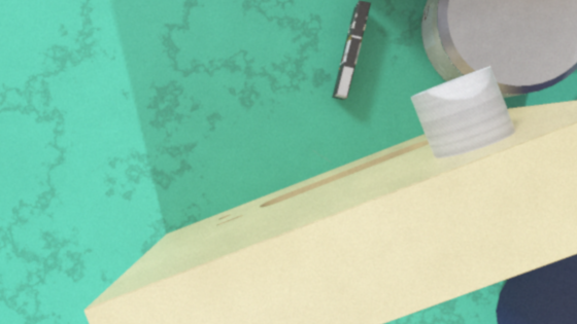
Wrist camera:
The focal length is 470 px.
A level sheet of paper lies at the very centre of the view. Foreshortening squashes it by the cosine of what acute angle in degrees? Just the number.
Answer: 4
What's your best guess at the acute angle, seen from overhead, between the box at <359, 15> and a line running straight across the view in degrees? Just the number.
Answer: 76
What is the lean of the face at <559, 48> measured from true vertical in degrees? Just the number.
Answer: 90
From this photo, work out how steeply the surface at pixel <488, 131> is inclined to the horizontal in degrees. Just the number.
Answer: 3
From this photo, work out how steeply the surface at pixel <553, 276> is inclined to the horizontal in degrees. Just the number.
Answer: 90
